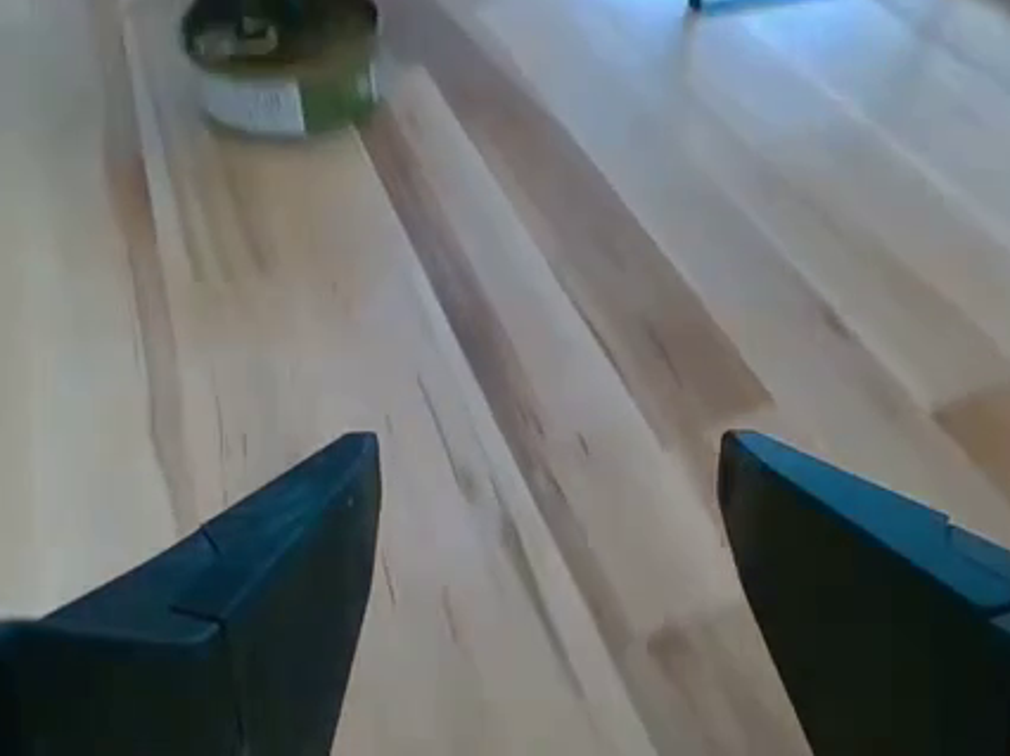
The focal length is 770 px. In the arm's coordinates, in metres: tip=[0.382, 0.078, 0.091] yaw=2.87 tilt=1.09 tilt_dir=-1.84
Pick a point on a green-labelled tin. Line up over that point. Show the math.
Green-labelled tin: pixel (297, 91)
Going straight down, the gripper lands at: (528, 687)
Offset right in the image ≈ -0.090 m
Offset up in the image ≈ 0.221 m
Image right, in the arm's axes = (cos(yaw), sin(yaw)) = (cos(2.87), sin(2.87)) = (-0.963, 0.268)
Image up, in the arm's axes = (-sin(yaw), cos(yaw)) = (-0.268, -0.963)
Move = offset right * image right + offset up * image up = -0.090 * (-0.963, 0.268) + 0.221 * (-0.268, -0.963) = (0.027, -0.237) m
New position = tip + move = (0.382, 0.078) + (0.027, -0.237) = (0.409, -0.159) m
Length of the move = sqrt(0.027^2 + (-0.237)^2) = 0.239 m
Lined up to begin with (within 0.02 m)? 0.239 >= 0.02, so no
